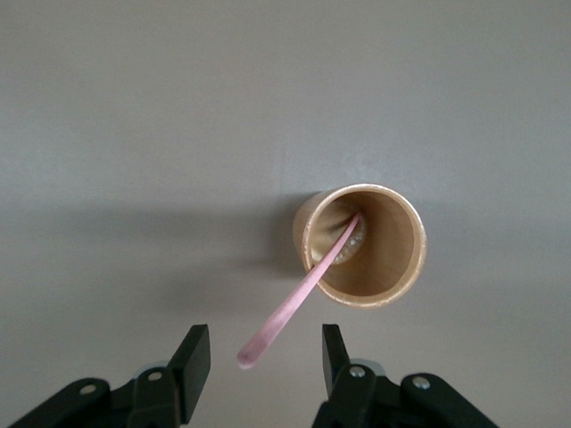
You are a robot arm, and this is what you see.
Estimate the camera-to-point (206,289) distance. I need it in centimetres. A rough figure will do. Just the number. 34
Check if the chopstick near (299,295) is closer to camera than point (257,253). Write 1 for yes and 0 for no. 1
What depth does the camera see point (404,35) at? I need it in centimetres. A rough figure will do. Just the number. 34
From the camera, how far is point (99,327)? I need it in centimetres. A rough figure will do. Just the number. 34
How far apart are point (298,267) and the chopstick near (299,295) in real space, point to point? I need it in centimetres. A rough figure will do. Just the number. 16
